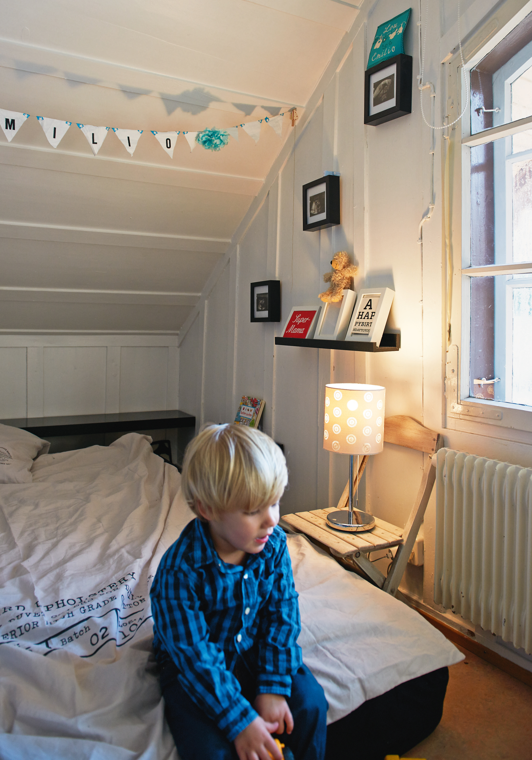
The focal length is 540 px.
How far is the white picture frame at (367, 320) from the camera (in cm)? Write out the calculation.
Opposite edges: (378, 287), (362, 342)
Actual span: about 22.0 cm
Span in pixels = sqrt((378 - 362)^2 + (342 - 287)^2) = 57 px
Depth = focal length * actual span / span in pixels = 540 * 22.0 / 57 = 208.4 cm
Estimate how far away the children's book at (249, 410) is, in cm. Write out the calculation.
Opposite edges: (254, 397), (245, 425)
Actual span: about 16.8 cm
Span in pixels = sqrt((254 - 245)^2 + (425 - 397)^2) = 29 px
Depth = focal length * actual span / span in pixels = 540 * 16.8 / 29 = 312.8 cm
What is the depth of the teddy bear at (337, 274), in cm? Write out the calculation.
Opposite edges: (347, 253), (322, 301)
Actual span: about 22.9 cm
Span in pixels = sqrt((347 - 322)^2 + (301 - 253)^2) = 54 px
Depth = focal length * actual span / span in pixels = 540 * 22.9 / 54 = 229.0 cm
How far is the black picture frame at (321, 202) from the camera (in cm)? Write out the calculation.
Opposite edges: (319, 178), (319, 229)
Actual span: about 23.1 cm
Span in pixels = 229 - 178 = 51 px
Depth = focal length * actual span / span in pixels = 540 * 23.1 / 51 = 244.6 cm
